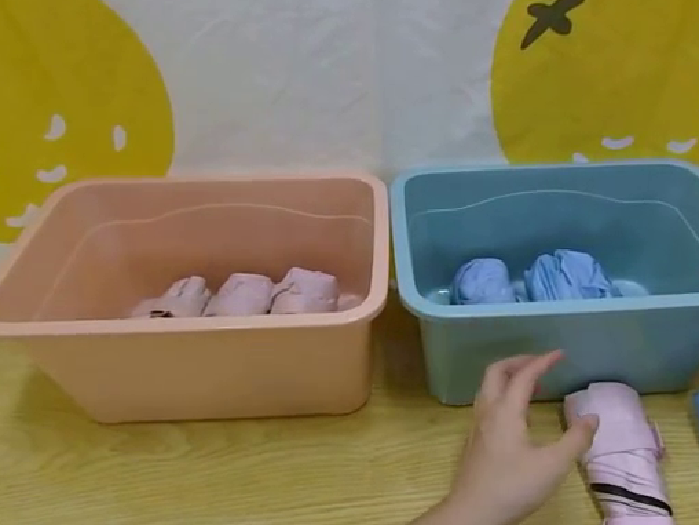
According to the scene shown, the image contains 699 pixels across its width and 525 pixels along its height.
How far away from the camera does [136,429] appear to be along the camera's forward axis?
0.64 meters

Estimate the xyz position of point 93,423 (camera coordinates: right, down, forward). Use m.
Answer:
(-0.241, 0.171, 0.640)

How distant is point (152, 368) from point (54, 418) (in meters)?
0.13

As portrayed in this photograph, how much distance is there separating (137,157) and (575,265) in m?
0.46

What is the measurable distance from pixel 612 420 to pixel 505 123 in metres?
0.33

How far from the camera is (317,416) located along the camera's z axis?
24.55 inches

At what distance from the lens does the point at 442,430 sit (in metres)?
0.59

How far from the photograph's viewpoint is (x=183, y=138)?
63.9 cm

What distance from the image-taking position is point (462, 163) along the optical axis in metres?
0.65

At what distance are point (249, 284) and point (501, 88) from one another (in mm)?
344

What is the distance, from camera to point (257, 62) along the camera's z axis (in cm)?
56.8

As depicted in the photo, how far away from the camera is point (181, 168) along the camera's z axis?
659 mm

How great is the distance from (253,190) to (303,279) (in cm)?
11.7

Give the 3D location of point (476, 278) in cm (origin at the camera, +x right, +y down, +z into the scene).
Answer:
(14.0, 1.9, 69.0)

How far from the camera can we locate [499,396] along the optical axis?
460 mm

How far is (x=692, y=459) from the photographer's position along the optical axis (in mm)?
545

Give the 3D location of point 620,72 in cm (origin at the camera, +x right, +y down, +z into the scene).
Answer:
(25.0, -19.6, 56.5)
